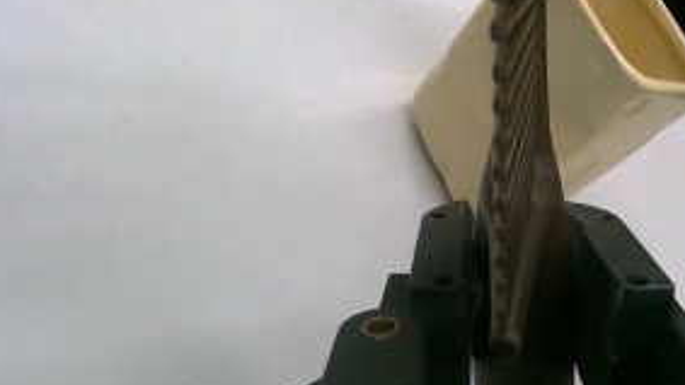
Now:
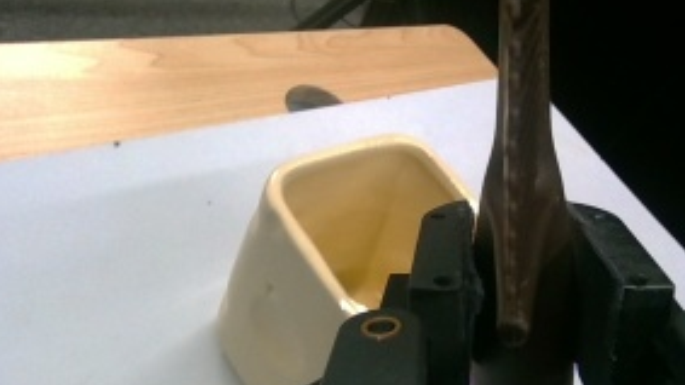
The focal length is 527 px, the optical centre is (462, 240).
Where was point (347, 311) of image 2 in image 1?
[602, 32]
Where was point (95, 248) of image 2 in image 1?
[323, 15]
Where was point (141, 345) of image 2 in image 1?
[351, 95]
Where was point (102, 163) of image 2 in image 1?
out of view
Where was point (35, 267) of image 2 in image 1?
[281, 9]
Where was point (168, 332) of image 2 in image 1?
[371, 96]
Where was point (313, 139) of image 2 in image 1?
hidden
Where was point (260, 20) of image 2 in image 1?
out of view
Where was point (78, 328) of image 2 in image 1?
[308, 63]
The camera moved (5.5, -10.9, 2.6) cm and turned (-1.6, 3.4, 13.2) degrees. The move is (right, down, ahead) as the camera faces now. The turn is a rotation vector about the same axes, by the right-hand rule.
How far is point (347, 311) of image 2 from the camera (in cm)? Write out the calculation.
Same point in image 1: (602, 32)
Lens distortion: small
Corrected for the turn = (602, 32) rotated by (1.6, -3.4, -13.2) degrees = (518, -6)
Disparity in y = -6 - 311 = -317 px
Pixels from centre = -6 - 240 = -246 px
Depth = (focal length × move down - pixels from centre × move ahead) / disparity = (527 × (-10.9) - (-246) × 2.6) / (-317) = (-5744.3 - (-639.6)) / (-317) = -5104.7 / (-317) = 16.1 cm
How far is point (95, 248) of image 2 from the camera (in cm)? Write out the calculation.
Same point in image 1: (323, 15)
Lens distortion: small
Corrected for the turn = (323, 15) rotated by (1.6, -3.4, -13.2) degrees = (236, 35)
Disparity in y = 35 - 248 = -213 px
Pixels from centre = 35 - 240 = -205 px
Depth = (focal length × move down - pixels from centre × move ahead) / disparity = (527 × (-10.9) - (-205) × 2.6) / (-213) = (-5744.3 - (-533)) / (-213) = -5211.3 / (-213) = 24.5 cm
